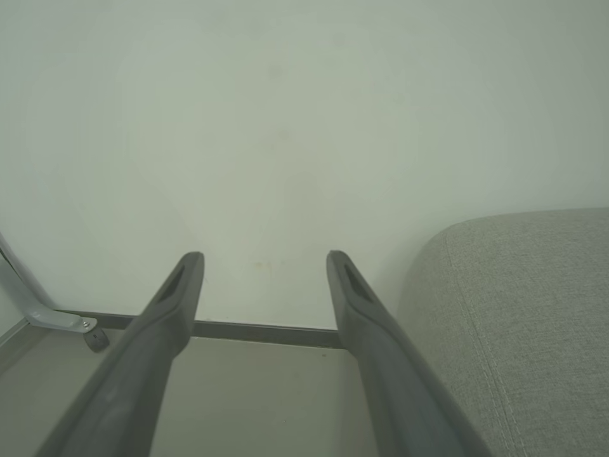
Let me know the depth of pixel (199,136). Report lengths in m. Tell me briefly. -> Estimated at 0.445m.
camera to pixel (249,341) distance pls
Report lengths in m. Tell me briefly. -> The camera is 0.653m from pixel (249,341).
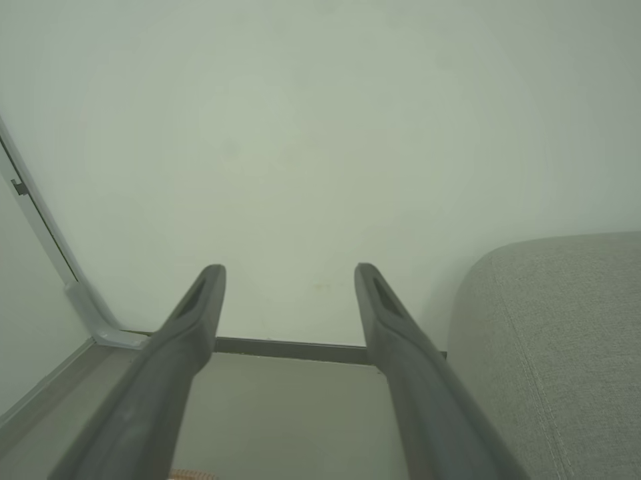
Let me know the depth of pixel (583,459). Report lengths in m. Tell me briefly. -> Estimated at 0.197m.
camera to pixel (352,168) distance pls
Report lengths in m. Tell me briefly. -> The camera is 0.508m from pixel (352,168).
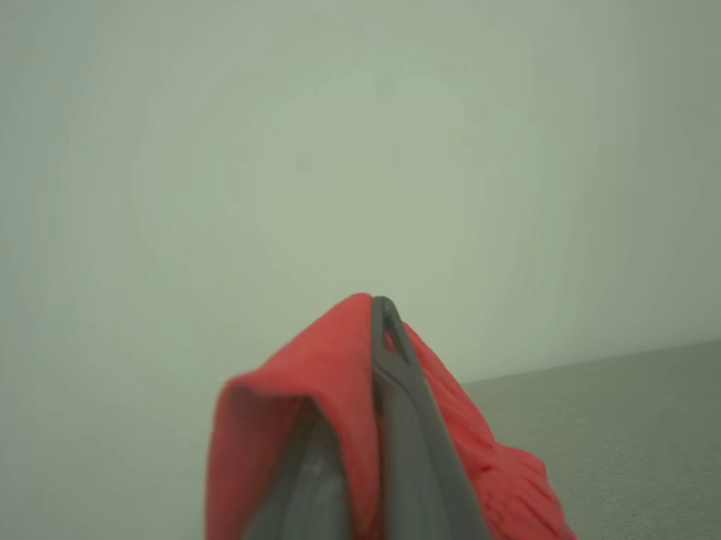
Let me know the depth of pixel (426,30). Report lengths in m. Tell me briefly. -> Estimated at 0.556m.
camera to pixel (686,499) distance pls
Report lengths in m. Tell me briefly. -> The camera is 0.296m from pixel (686,499).
